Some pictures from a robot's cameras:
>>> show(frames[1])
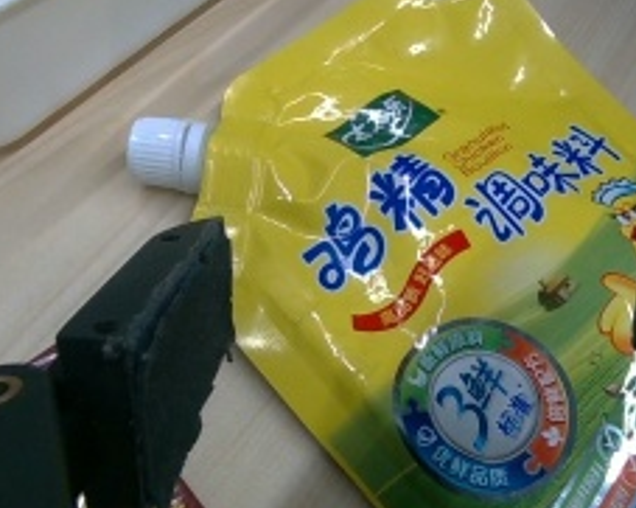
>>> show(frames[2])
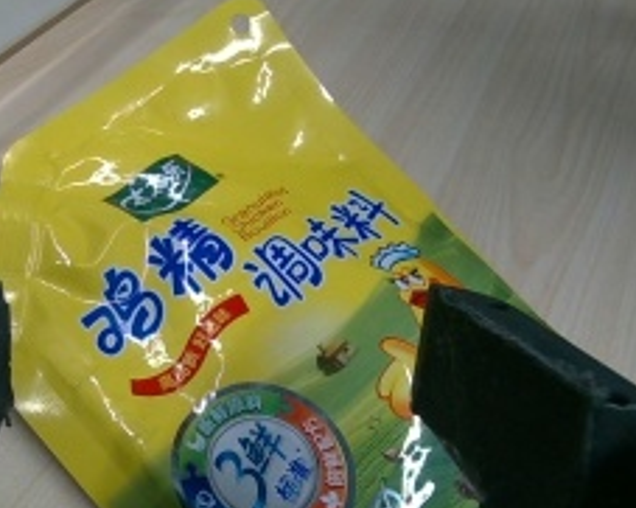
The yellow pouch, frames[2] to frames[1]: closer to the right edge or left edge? right edge
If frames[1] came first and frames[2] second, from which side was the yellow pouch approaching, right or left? right
